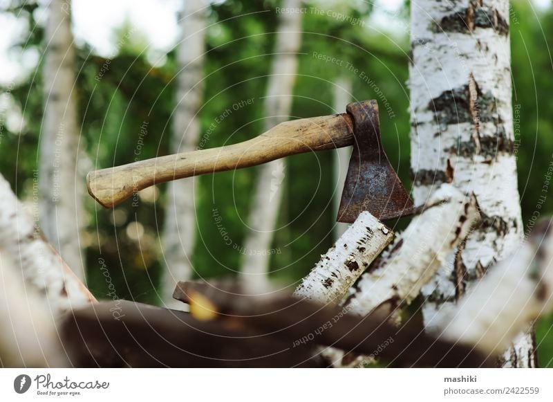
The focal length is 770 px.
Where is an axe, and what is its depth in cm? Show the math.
Position in the image: (277, 144)
Edges: (89, 172), (385, 158)
Size in pixels = √((385 - 89)² + (172 - 158)²) = 296 px
Physical size ≈ 39.6 cm
Depth = focal length × physical size / size in pixels = 770 × 39.6 / 296 = 103.0 cm
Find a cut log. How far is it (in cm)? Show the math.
Position in the image: (327, 326)
Edges: (175, 293), (490, 362)
Size in pixels = √((490 - 175)² + (362 - 293)²) = 322 px
Physical size ≈ 31.7 cm
Depth = focal length × physical size / size in pixels = 770 × 31.7 / 322 = 75.8 cm
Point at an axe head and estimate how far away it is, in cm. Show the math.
Position in the image: (371, 172)
Edges: (361, 102), (378, 218)
Size in pixels = √((378 - 361)² + (218 - 102)²) = 117 px
Physical size ≈ 15.8 cm
Depth = focal length × physical size / size in pixels = 770 × 15.8 / 117 = 104.0 cm
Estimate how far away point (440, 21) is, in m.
1.065
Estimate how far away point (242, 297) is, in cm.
73.0
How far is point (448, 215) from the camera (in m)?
0.920
